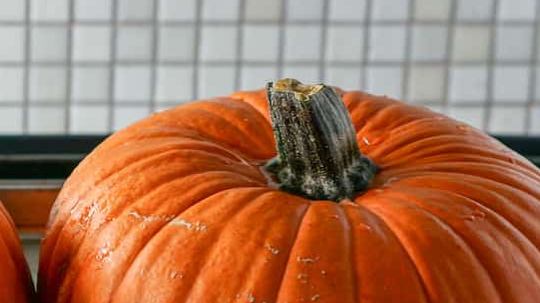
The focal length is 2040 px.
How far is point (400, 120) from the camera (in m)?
0.93
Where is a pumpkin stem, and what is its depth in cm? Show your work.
Location: (315, 142)
Edges: (281, 79), (344, 200)
Span in the image = sqrt((344 - 281)^2 + (200 - 79)^2) = 136 px
Physical span: about 5.8 cm
Depth = focal length * physical span / span in the image = 2040 * 5.8 / 136 = 87.0 cm
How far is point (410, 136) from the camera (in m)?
0.91
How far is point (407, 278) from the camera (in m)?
0.82
